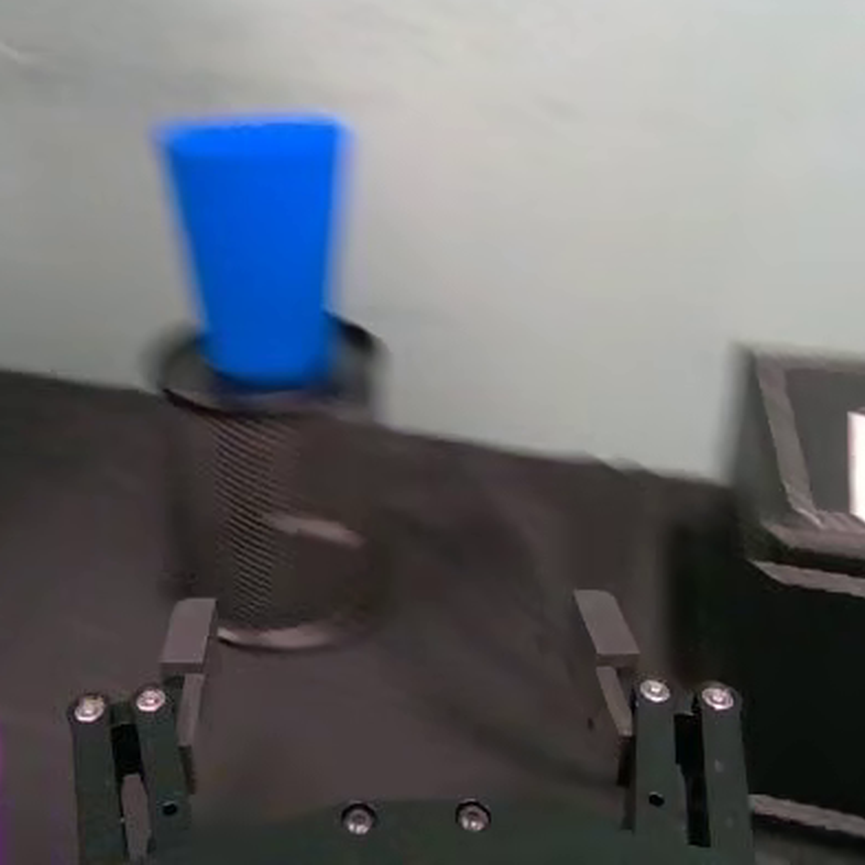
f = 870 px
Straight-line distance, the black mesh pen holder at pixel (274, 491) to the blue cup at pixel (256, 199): 95 mm.
